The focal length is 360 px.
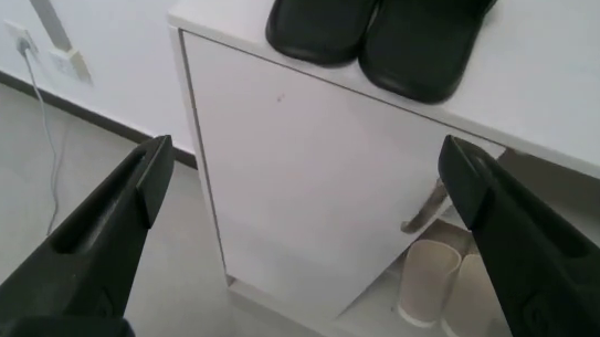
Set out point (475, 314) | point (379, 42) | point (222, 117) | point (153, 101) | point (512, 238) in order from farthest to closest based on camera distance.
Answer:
point (153, 101), point (475, 314), point (222, 117), point (379, 42), point (512, 238)

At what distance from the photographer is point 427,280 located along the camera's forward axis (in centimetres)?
63.9

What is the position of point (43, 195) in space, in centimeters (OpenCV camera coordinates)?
(-76.4, 7.9, 103.5)

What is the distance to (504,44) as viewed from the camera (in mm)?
295

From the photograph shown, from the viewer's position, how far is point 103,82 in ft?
3.16

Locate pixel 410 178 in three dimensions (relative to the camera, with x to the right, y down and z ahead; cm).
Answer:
(9.9, 0.9, 32.7)

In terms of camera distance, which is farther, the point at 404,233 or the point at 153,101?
the point at 153,101

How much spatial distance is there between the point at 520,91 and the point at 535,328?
0.23m

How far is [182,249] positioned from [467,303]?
28.48 inches

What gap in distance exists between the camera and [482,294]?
0.63 m

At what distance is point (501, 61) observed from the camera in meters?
0.28

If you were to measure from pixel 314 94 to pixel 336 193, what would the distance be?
0.14 metres

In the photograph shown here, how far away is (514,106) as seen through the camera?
10.06 inches

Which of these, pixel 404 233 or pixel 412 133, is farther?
pixel 404 233

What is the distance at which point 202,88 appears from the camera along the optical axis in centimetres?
33.0

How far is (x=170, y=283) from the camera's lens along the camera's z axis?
0.96 meters

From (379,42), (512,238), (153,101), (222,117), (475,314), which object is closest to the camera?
(512,238)

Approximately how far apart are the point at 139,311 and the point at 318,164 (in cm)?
80.1

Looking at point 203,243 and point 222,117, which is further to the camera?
point 203,243

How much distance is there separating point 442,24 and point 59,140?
122.5cm

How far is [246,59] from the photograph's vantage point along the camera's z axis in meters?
0.28

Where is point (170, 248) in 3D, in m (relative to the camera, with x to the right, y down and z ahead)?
(-0.365, 0.224, 1.001)

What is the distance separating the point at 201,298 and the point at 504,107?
89.4 cm
